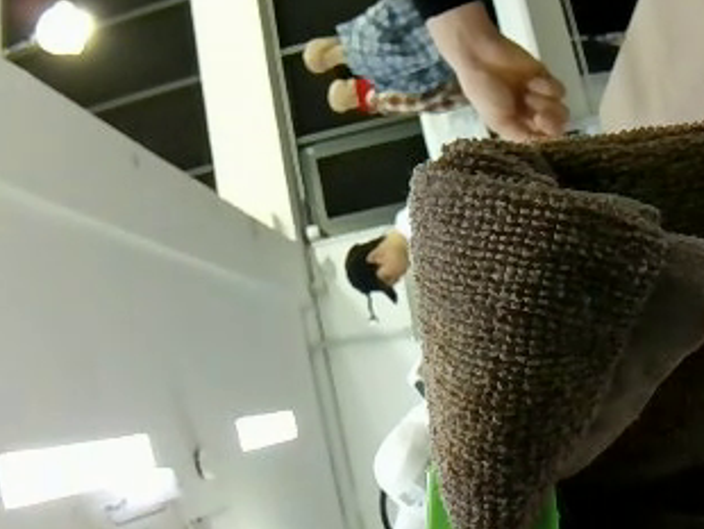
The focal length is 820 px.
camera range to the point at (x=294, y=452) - 5.06 m
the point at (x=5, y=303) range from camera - 2.60 m
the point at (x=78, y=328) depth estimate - 3.04 m
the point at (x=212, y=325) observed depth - 4.37 m
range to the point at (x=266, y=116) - 5.58 m
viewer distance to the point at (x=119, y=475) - 3.04 m
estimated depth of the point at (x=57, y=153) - 3.17 m
